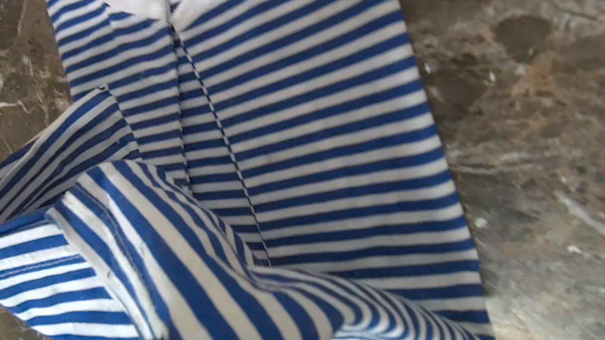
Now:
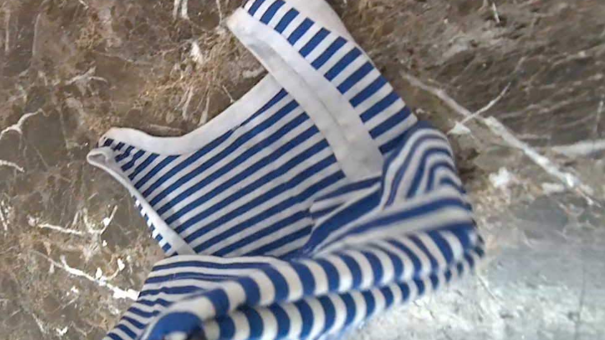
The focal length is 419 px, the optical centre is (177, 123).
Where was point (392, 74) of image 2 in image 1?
[541, 191]
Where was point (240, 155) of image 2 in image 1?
moved
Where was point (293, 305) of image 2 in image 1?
moved
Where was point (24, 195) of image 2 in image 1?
out of view
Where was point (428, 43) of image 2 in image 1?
out of view
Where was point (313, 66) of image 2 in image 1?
moved
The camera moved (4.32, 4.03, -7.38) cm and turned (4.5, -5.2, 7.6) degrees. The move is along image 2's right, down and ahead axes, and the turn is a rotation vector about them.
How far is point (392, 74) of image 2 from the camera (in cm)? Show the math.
In image 1: (541, 191)
Lens distortion: small
With the camera's turn undone = (541, 191) rotated by (-4.5, 5.2, -7.6) degrees = (628, 176)
Disparity in x = 628 − 392 = 236 px
Pixels from centre = 628 − 177 = 451 px
Depth = (focal length × move right − pixels from centre × move ahead) / disparity = (419 × 4.32 − 451 × (-7.38)) / 236 = (1810.08 − (-3328.38)) / 236 = 5138.46 / 236 = 21.8 cm
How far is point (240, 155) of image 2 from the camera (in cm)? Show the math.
In image 1: it moved, so can't triangulate
Estimated depth ≈ 28.3 cm
